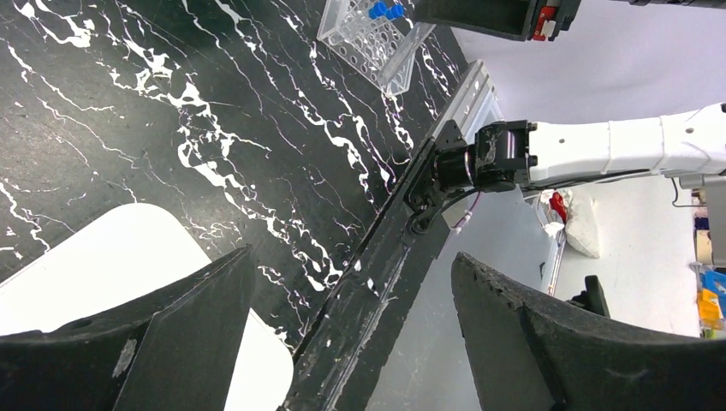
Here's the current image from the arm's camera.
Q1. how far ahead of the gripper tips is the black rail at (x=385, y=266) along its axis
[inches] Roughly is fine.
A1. approximately 7 inches

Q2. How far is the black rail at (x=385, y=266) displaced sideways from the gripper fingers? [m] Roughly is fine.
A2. right by 0.04 meters

